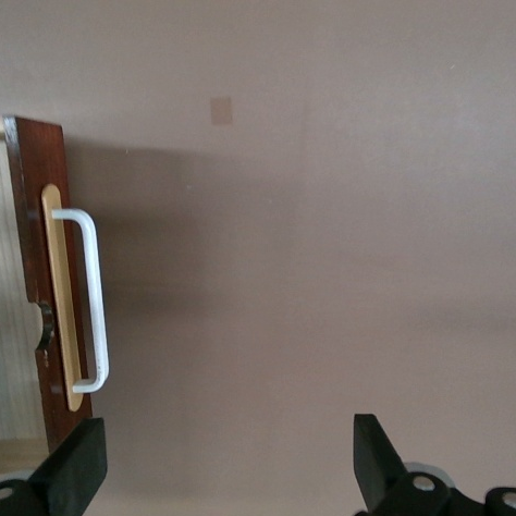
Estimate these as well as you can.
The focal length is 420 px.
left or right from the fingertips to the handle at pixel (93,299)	Left
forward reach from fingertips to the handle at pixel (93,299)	8 inches
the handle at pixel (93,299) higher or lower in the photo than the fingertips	Higher
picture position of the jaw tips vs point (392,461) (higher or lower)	Higher
